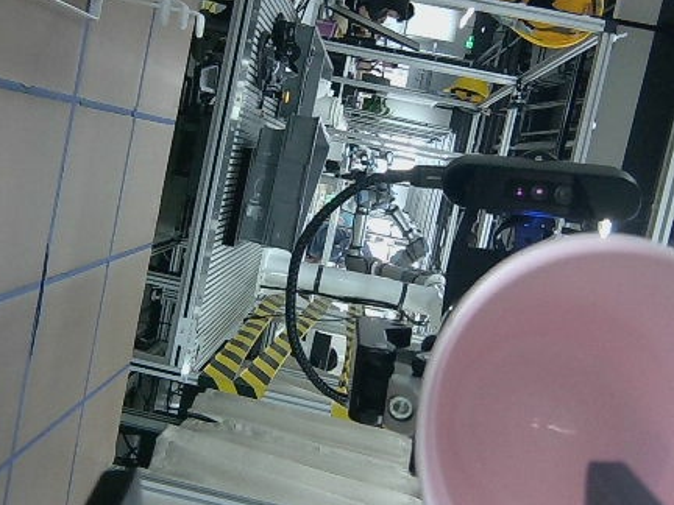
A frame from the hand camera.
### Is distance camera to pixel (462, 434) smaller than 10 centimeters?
no

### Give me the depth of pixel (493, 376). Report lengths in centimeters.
about 24.8 centimeters

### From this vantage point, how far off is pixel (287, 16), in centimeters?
about 234.9 centimeters

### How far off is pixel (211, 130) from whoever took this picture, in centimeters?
about 195.1 centimeters

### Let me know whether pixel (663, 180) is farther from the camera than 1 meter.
yes

